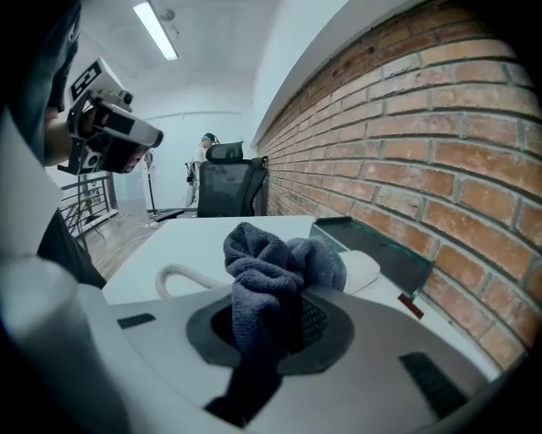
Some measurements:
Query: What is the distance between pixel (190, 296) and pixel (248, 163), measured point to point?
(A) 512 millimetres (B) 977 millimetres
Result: (B)
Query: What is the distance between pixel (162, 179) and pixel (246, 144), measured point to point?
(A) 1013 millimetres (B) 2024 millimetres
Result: (B)
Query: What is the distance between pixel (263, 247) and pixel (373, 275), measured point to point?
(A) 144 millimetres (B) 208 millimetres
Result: (A)
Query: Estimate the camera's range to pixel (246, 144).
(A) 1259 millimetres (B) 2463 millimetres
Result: (B)
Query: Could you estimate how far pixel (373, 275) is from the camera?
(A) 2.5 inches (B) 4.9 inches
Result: (B)
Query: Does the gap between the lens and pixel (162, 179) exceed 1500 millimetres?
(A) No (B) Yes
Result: (B)
